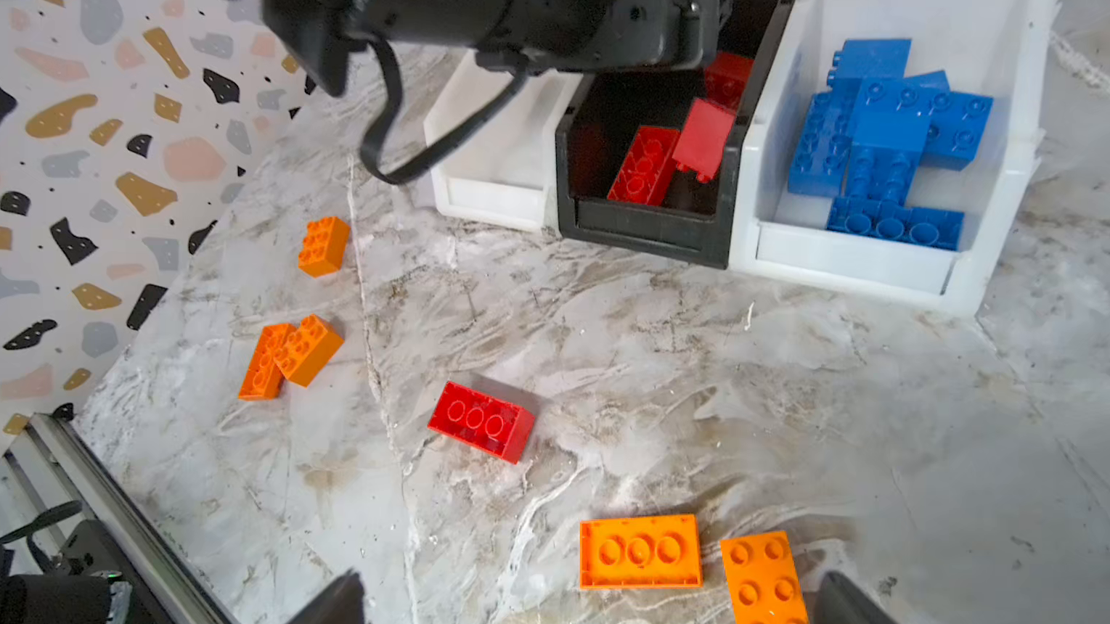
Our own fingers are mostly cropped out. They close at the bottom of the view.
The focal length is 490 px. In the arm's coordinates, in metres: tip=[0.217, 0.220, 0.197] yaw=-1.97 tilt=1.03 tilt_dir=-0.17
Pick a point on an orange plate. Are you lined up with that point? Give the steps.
Orange plate: pixel (775, 619)
Where the gripper would land if lowered vertically: (717, 612)
Error right in the image ~ 0.028 m
Error up in the image ~ -0.002 m
Image right, in the arm's axes = (cos(yaw), sin(yaw)) = (cos(-1.97), sin(-1.97)) = (-0.389, -0.921)
Image up, in the arm's axes = (-sin(yaw), cos(yaw)) = (0.921, -0.389)
Move = error right * image right + error up * image up = 0.028 * (-0.389, -0.921) + (-0.002) * (0.921, -0.389) = (-0.013, -0.025) m
Goal = tip + move = (0.217, 0.220) + (-0.013, -0.025) = (0.204, 0.195) m
Length of the move = sqrt((-0.013)**2 + (-0.025)**2) = 0.028 m
Lined up (within 0.02 m)? 0.028 >= 0.02, so no
